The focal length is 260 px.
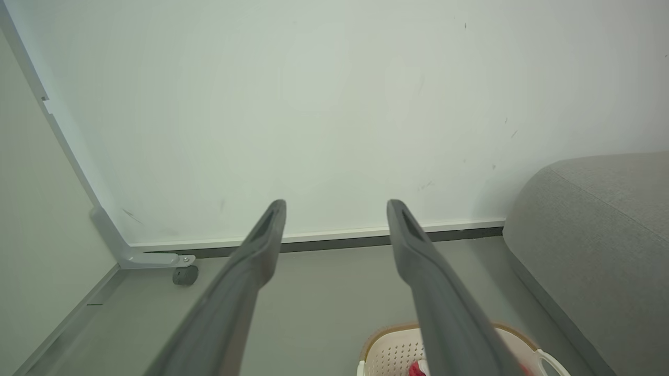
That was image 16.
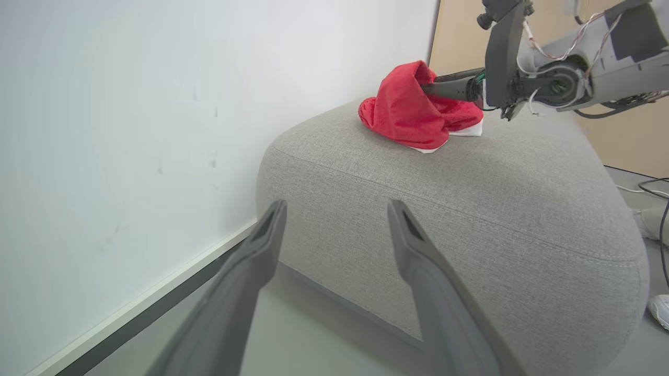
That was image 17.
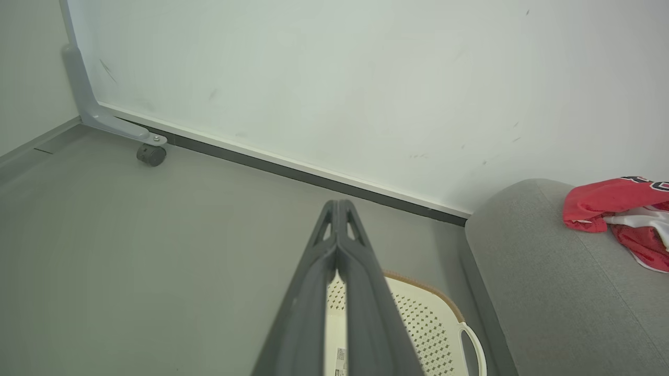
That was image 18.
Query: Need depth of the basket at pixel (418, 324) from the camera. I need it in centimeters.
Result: ~51.0 cm.
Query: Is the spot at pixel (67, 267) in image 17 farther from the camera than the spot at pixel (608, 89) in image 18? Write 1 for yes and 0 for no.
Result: 0
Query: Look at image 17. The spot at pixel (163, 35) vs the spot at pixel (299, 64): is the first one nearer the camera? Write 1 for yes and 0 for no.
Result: 1
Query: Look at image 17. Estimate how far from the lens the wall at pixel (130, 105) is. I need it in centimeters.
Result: ~33.2 cm.
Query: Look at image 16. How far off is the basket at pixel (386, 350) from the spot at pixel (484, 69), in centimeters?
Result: ~61.8 cm.
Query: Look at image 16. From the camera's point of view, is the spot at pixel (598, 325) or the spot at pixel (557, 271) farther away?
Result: The spot at pixel (557, 271).
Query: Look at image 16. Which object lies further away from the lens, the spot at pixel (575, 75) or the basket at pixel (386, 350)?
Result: The spot at pixel (575, 75).
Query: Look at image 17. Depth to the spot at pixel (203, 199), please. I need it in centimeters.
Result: ~47.5 cm.
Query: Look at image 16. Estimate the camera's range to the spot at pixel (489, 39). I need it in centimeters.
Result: ~52.2 cm.
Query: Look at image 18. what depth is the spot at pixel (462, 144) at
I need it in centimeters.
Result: ~66.4 cm.
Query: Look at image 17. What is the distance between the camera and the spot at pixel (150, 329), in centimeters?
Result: ~43.8 cm.
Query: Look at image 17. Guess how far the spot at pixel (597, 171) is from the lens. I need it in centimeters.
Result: ~33.3 cm.
